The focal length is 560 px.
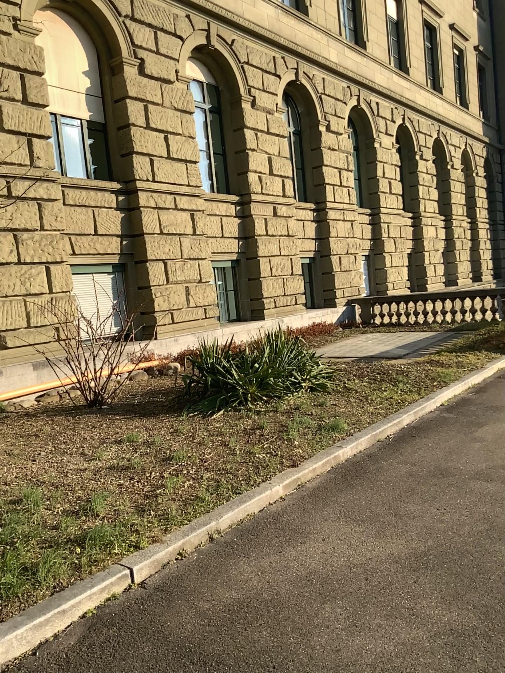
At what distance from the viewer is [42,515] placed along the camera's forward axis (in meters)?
3.69

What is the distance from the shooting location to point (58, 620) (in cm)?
272

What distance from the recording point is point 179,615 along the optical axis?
276cm

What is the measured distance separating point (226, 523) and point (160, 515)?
1.46 feet

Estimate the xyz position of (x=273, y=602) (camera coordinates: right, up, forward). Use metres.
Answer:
(0.11, -1.37, 2.81)

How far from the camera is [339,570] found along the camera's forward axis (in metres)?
3.05

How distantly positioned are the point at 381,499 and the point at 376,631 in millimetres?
1494

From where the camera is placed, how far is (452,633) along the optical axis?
2461mm

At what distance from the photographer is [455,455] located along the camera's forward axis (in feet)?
15.6

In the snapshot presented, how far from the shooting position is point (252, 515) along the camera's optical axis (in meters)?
3.85

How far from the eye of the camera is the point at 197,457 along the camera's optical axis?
479 cm

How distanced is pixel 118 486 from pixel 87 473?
43 centimetres

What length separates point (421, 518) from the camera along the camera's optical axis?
3.61m

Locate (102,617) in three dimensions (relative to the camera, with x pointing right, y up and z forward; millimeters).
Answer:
(-744, -1444, 2793)

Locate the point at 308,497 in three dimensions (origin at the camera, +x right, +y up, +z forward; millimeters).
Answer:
(417, -1240, 4125)
